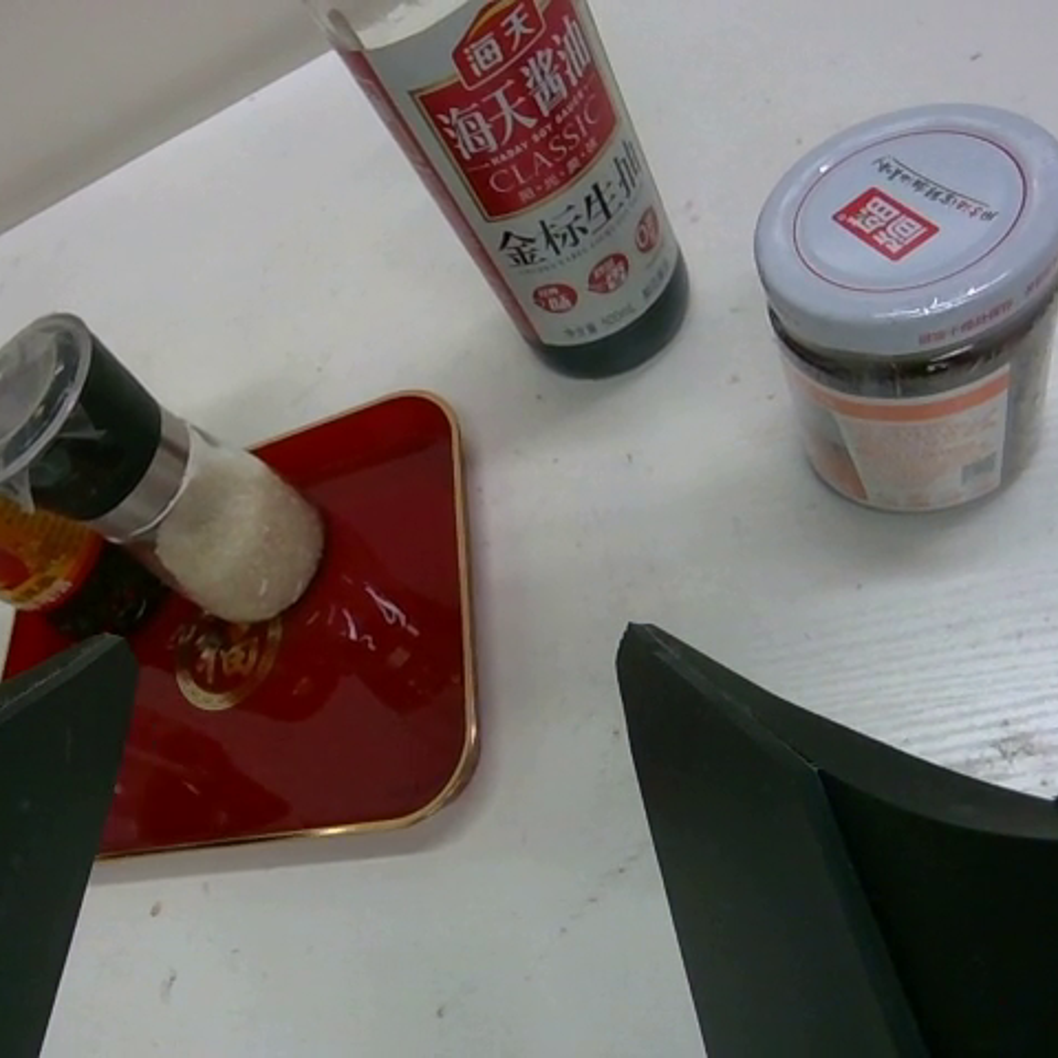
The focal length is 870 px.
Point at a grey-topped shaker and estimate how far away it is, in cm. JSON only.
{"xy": [137, 472], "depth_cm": 28.0}
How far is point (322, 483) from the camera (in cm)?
37.3
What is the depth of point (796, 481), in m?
0.274
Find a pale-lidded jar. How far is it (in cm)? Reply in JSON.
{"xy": [911, 309], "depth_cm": 17.9}
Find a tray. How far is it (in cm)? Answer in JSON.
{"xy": [380, 664], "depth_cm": 32.0}
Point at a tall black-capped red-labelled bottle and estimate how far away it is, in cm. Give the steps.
Position in the image: (543, 179)
Endpoints: (435, 199), (614, 82)
Size in pixels = sqrt((614 - 435)^2 + (199 - 82)^2) = 214 px
True size: about 5.9 cm
Depth = focal length * true size / size in pixels = 870 * 5.9 / 214 = 24.0 cm
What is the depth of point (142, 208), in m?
0.570
